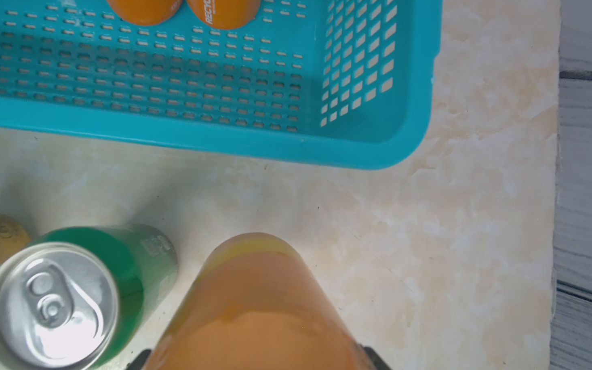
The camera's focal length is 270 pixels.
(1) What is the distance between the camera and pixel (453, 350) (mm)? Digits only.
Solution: 266
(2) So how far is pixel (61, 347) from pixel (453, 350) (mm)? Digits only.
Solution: 304
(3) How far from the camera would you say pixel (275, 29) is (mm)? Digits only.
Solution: 251
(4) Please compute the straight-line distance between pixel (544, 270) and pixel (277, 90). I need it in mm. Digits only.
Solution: 304
